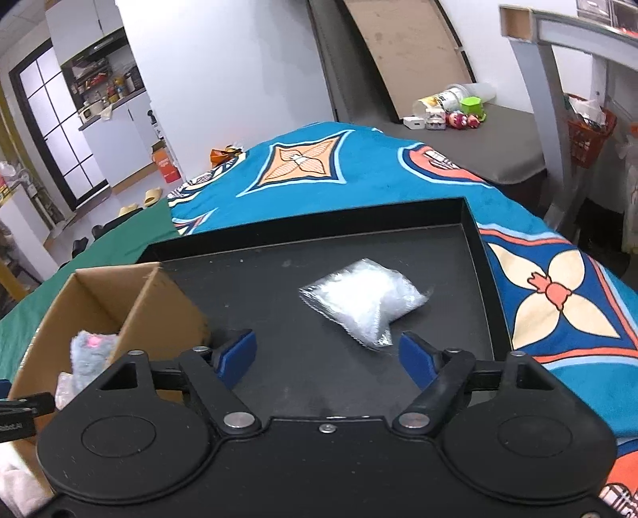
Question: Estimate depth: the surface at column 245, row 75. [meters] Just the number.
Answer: 1.19

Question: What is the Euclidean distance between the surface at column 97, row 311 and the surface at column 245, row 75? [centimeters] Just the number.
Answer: 135

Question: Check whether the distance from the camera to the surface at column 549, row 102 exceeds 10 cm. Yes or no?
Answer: Yes.

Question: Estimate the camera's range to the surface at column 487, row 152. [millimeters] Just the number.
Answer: 424

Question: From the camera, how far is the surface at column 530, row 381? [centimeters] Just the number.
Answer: 7

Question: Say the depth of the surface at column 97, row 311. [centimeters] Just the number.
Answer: 24

